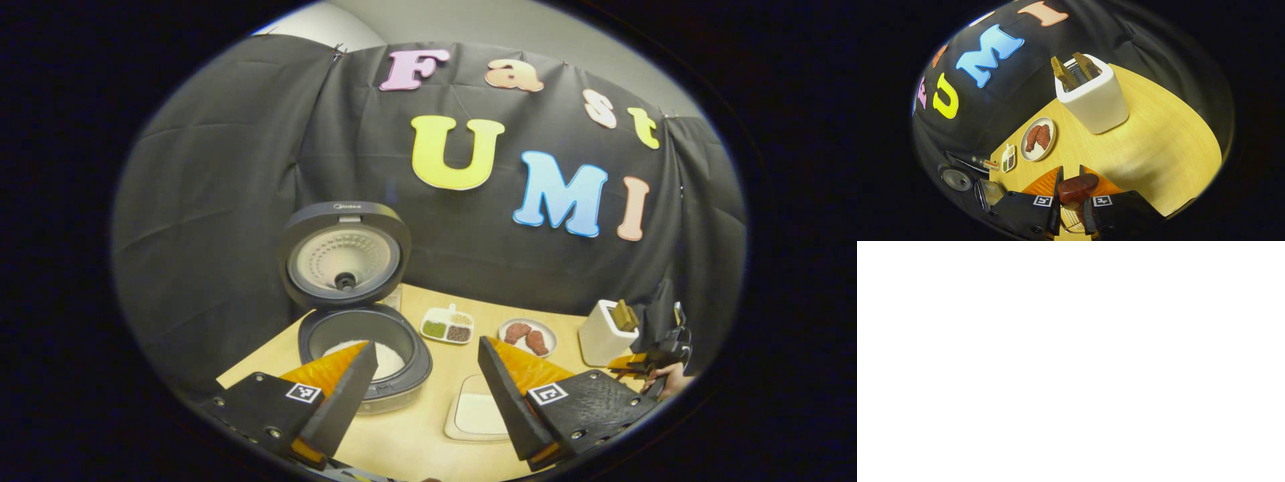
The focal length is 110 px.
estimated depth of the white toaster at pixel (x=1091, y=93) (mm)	165
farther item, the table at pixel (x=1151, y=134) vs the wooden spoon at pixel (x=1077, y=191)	table
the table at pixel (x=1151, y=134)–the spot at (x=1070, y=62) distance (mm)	286
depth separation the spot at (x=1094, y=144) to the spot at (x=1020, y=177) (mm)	98
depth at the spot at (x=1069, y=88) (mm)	182
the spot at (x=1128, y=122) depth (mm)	246
